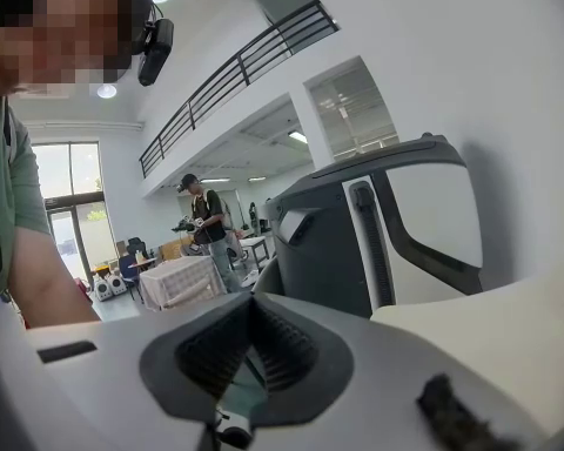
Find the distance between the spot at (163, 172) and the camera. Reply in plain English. Roughly 3.63 m.
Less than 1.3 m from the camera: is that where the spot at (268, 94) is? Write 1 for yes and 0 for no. 0
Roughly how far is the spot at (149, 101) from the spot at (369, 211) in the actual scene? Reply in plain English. My estimate is 5.93 m.
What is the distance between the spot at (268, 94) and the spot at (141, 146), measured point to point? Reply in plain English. About 4.60 m apart.
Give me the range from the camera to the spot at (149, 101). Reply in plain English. Looks like 3.37 m.
